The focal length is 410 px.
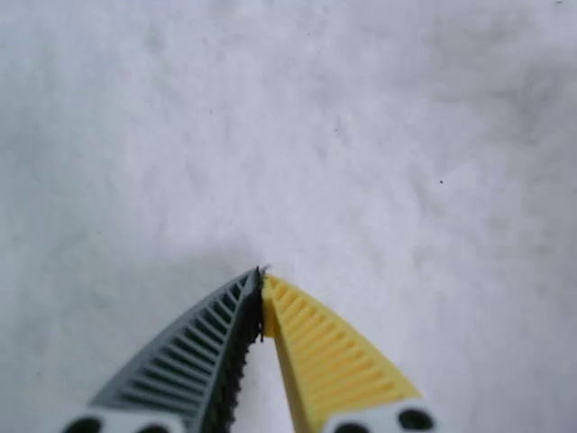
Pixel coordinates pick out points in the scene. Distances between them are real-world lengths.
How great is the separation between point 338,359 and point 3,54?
0.173 meters

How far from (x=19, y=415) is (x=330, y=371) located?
121 mm

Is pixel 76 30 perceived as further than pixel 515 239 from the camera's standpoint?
Yes

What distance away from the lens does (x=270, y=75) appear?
0.505ft

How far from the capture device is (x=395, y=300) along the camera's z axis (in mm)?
140

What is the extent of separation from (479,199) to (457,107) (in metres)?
0.034

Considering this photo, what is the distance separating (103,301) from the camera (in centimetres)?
14.6

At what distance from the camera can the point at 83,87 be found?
0.518 ft

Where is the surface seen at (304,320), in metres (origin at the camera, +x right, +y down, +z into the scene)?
(0.004, 0.027, 0.107)

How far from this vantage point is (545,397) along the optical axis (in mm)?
133

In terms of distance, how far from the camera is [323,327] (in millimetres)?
104

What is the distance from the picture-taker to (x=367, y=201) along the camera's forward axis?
5.72 inches

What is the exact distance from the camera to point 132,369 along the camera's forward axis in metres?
0.085

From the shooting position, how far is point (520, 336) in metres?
0.136

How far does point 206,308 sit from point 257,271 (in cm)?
3.2

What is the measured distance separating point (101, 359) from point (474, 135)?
0.154 meters

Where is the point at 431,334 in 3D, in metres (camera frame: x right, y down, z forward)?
(0.048, 0.040, 0.138)

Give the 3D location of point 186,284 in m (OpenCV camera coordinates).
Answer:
(-0.037, 0.024, 0.145)

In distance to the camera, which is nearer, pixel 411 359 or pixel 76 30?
pixel 411 359

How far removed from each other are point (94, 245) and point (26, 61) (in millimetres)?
80
